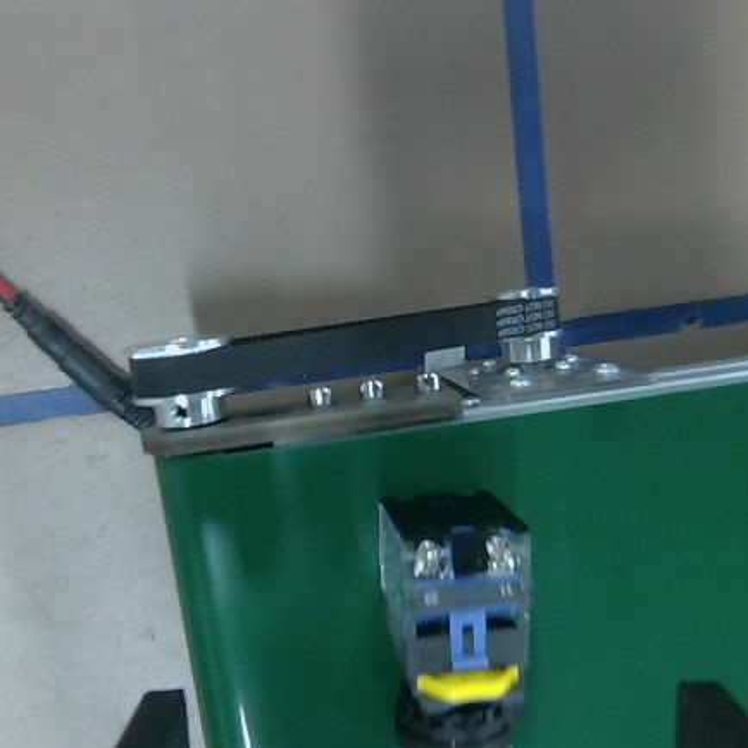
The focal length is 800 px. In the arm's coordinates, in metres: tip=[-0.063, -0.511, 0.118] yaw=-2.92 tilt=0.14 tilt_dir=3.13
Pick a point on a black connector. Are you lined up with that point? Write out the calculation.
Black connector: at (76, 357)
Where the gripper would land: (396, 634)
Gap right in the image ≈ -0.088 m
Gap up in the image ≈ 0.064 m
Image right, in the arm's axes = (cos(yaw), sin(yaw)) = (cos(-2.92), sin(-2.92)) = (-0.976, -0.220)
Image up, in the arm's axes = (-sin(yaw), cos(yaw)) = (0.220, -0.976)
Move = gap right × image right + gap up × image up = -0.088 × (-0.976, -0.220) + 0.064 × (0.220, -0.976) = (0.100, -0.043) m
Goal = tip + move = (-0.063, -0.511) + (0.100, -0.043) = (0.037, -0.554) m
Length of the move = √(0.100² + (-0.043)²) = 0.109 m
Lined up (within 0.02 m)? 0.109 ≥ 0.02, so no
